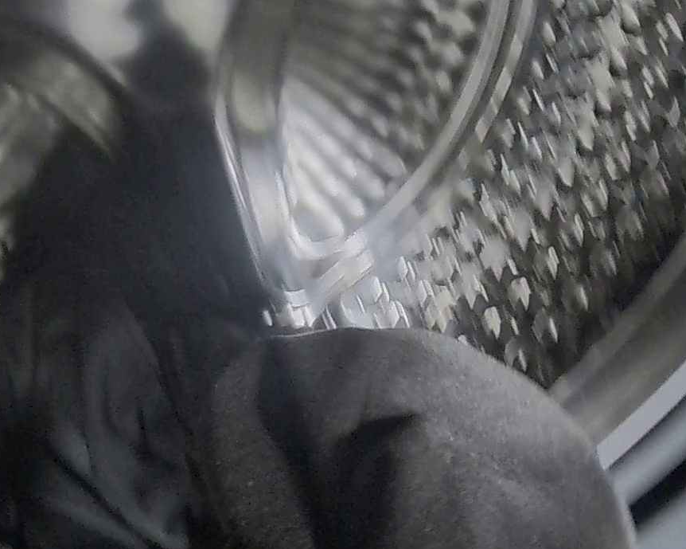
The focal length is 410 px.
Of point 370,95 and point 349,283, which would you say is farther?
point 349,283

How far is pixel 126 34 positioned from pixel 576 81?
252 millimetres

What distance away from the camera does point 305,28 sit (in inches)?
8.11

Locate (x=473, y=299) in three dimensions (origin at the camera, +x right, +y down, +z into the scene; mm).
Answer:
(87, 18, 272)

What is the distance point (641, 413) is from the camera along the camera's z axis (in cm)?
12.0

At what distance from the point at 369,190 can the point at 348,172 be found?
0.082 ft

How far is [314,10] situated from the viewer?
8.00 inches

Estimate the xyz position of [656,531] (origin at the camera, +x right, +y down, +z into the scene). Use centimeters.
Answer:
(10.4, 8.7, 10.6)

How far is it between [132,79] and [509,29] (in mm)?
246

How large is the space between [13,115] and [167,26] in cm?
9.7

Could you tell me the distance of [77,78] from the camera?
0.17 metres

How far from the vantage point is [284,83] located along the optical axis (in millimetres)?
218

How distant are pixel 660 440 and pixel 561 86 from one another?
20.7 centimetres

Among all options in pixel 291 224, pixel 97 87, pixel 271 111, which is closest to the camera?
pixel 97 87

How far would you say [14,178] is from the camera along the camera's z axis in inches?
7.40

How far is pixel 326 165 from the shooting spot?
0.919ft

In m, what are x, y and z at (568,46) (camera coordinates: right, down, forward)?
(0.142, -0.138, 0.215)

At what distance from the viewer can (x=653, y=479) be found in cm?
11.2

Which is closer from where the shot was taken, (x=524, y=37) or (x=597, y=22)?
(x=597, y=22)

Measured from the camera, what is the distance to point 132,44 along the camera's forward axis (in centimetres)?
16.6

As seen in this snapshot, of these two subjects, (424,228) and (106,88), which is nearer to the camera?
(106,88)

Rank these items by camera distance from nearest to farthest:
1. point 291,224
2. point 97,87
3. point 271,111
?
1. point 97,87
2. point 271,111
3. point 291,224

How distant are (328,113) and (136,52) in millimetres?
126
